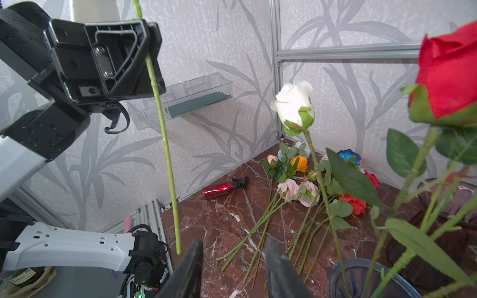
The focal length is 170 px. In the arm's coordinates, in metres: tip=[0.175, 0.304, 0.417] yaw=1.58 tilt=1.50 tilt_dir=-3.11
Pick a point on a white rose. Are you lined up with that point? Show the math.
White rose: at (294, 94)
Where the gripper would land if it went straight down: below the image
Gap right in the image ≈ 0.085 m
Gap up in the image ≈ 0.155 m
Image right, in the arm's axes = (cos(yaw), sin(yaw)) = (cos(1.58), sin(1.58)) = (-0.009, 1.000)
Image up, in the arm's axes = (-sin(yaw), cos(yaw)) = (-1.000, -0.009)
Move = gap right · image right + gap up · image up = 0.085 · (-0.009, 1.000) + 0.155 · (-1.000, -0.009) = (-0.156, 0.084) m
Goal = tip + move = (0.175, 0.304) + (-0.156, 0.084) = (0.019, 0.388) m
Distance to move = √((-0.156)² + 0.084²) = 0.177 m
Lined up (within 0.02 m)? 0.177 ≥ 0.02, so no
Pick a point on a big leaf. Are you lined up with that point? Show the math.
Big leaf: at (356, 184)
Where the gripper would land if it went straight down: below the image
Gap right in the image ≈ 0.112 m
Gap up in the image ≈ 0.063 m
Image right, in the arm's axes = (cos(yaw), sin(yaw)) = (cos(1.58), sin(1.58)) = (-0.009, 1.000)
Image up, in the arm's axes = (-sin(yaw), cos(yaw)) = (-1.000, -0.009)
Move = gap right · image right + gap up · image up = 0.112 · (-0.009, 1.000) + 0.063 · (-1.000, -0.009) = (-0.064, 0.111) m
Goal = tip + move = (0.175, 0.304) + (-0.064, 0.111) = (0.111, 0.415) m
Distance to move = √((-0.064)² + 0.111²) = 0.128 m
Lined up (within 0.02 m)? 0.128 ≥ 0.02, so no
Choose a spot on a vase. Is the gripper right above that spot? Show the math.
Vase: at (398, 289)
Where the gripper would land if it went straight down: below the image
Gap right in the image ≈ 0.173 m
Gap up in the image ≈ 0.040 m
Image right, in the arm's axes = (cos(yaw), sin(yaw)) = (cos(1.58), sin(1.58)) = (-0.009, 1.000)
Image up, in the arm's axes = (-sin(yaw), cos(yaw)) = (-1.000, -0.009)
Move = gap right · image right + gap up · image up = 0.173 · (-0.009, 1.000) + 0.040 · (-1.000, -0.009) = (-0.042, 0.173) m
Goal = tip + move = (0.175, 0.304) + (-0.042, 0.173) = (0.133, 0.477) m
Distance to move = √((-0.042)² + 0.173²) = 0.178 m
Lined up (within 0.02 m)? 0.178 ≥ 0.02, so no
